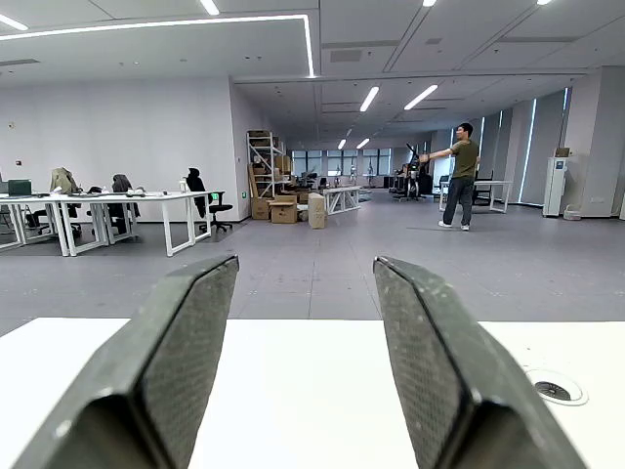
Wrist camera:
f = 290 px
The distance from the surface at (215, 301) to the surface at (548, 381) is 0.380 m.
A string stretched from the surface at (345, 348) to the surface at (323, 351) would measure 0.028 m.
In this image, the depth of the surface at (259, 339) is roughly 0.395 m.
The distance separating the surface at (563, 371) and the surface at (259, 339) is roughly 0.355 m.
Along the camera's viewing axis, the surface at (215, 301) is 0.081 m out.
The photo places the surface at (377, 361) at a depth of 0.350 m.
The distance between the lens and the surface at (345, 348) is 0.376 m.
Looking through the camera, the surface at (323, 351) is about 0.369 m away.
